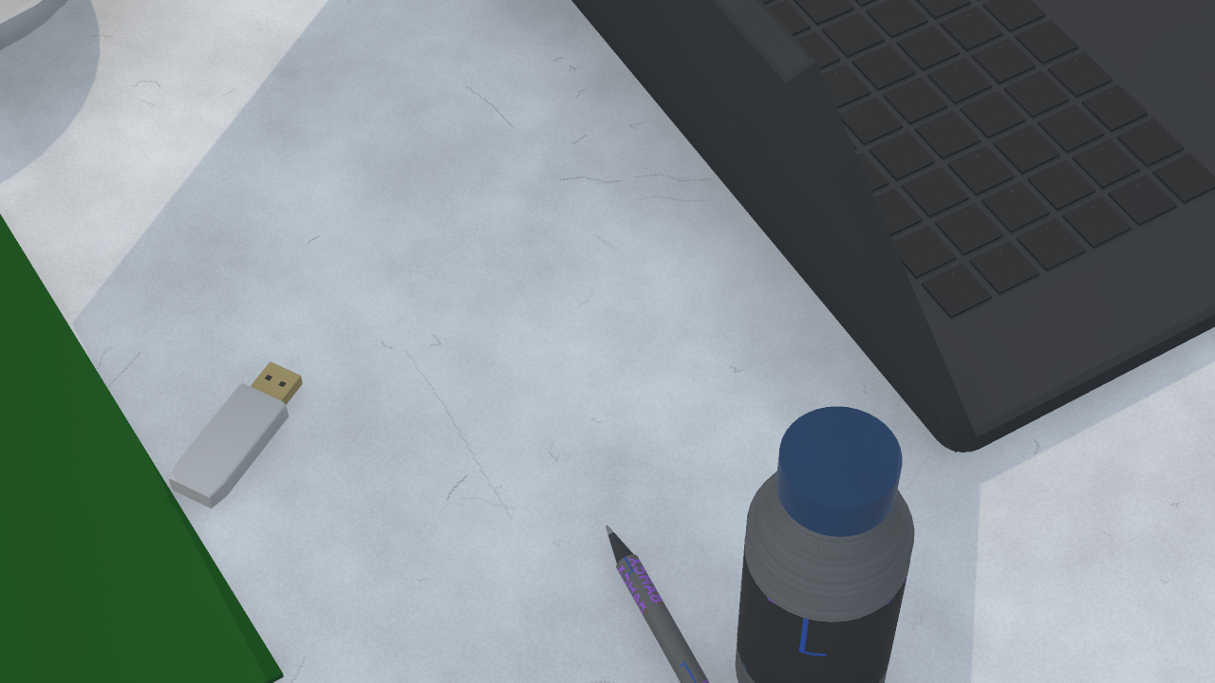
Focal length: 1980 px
Input: Can you tell how far the bottle at (825, 555) is from the camera (centimeters)? Round it. Spell it out.
Output: Forty-nine centimetres
Input: Depth-wise, pixel (784, 671) or pixel (930, 17): which comes first?
Output: Pixel (784, 671)
Input: Depth-wise, pixel (775, 160) or pixel (144, 356): which comes first?
Output: Pixel (775, 160)
Input: Say which is more distant from the camera: pixel (794, 444) or pixel (1010, 142).
Output: Pixel (1010, 142)
Input: Could you tell me how far apart the bottle at (825, 555) and the plug at (234, 436) really are (centimeters)? Round it. Spell it out.
Output: Twenty-one centimetres
Input: What is the distance between the camera and the plug at (234, 436) (centimeters)? Round it. Spell it out.
Output: Sixty-one centimetres
Input: Let me check the distance from pixel (1010, 142) to pixel (775, 160). I need it in centimeters. Round it. Spell it out.
Output: Seventeen centimetres
Input: Pixel (930, 17) and pixel (430, 472): distance (centimeters)? Round it. Spell it out.
Output: Twenty-five centimetres
